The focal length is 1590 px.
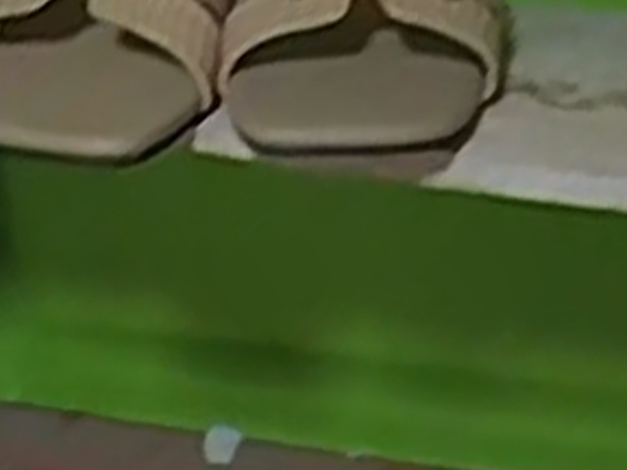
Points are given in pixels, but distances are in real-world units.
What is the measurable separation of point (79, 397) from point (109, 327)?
6.9 cm

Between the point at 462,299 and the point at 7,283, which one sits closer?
the point at 462,299

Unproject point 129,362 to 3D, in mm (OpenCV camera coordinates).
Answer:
(-116, 80, 1009)

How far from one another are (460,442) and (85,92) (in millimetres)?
517

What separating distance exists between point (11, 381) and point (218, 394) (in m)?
0.13

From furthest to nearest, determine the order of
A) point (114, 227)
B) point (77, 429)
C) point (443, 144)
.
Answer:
1. point (114, 227)
2. point (77, 429)
3. point (443, 144)

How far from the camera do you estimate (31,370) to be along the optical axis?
1023 mm

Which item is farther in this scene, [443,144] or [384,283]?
[384,283]

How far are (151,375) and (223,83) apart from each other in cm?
51.7

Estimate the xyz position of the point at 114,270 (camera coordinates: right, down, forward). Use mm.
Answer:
(-118, 21, 949)

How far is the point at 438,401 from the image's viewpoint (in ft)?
3.11

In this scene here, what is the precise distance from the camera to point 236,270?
910 mm

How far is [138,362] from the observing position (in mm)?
1005

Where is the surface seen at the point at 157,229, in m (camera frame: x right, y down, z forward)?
(-0.088, -0.003, 0.906)

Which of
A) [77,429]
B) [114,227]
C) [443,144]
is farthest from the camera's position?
[114,227]

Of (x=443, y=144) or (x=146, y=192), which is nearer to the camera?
(x=443, y=144)

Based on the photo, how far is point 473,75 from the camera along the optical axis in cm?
52.5

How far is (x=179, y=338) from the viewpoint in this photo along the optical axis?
0.98 metres

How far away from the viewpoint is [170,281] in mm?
940

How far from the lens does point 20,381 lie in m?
1.03

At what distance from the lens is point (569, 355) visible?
2.815 ft

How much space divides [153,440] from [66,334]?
202 millimetres
